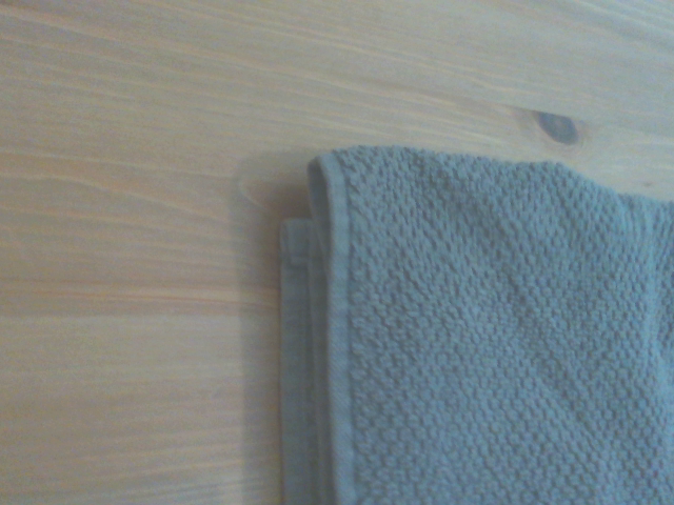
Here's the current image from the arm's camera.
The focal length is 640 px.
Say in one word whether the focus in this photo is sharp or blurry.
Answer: Blurry
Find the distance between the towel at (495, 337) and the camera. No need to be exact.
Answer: approximately 227mm
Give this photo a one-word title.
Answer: Towel
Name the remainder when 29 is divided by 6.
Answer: The remainder is 5
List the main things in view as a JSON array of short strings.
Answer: ["folded towel", "wooden surface"]
